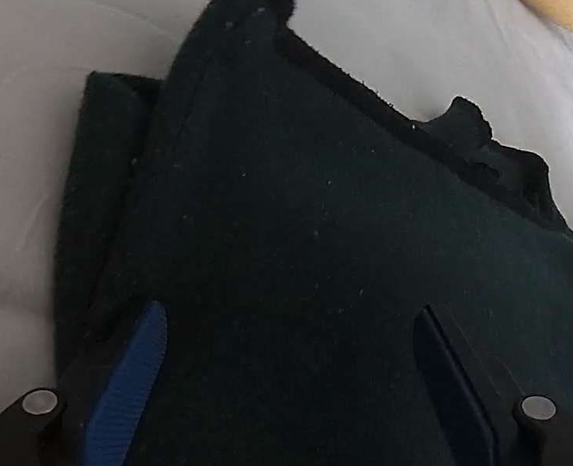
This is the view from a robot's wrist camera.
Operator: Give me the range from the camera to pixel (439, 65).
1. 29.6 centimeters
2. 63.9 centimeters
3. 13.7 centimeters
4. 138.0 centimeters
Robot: 1.
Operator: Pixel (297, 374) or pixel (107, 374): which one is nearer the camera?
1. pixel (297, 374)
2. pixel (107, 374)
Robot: 2.
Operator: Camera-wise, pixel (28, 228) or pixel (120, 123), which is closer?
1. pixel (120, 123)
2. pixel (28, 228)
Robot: 2.
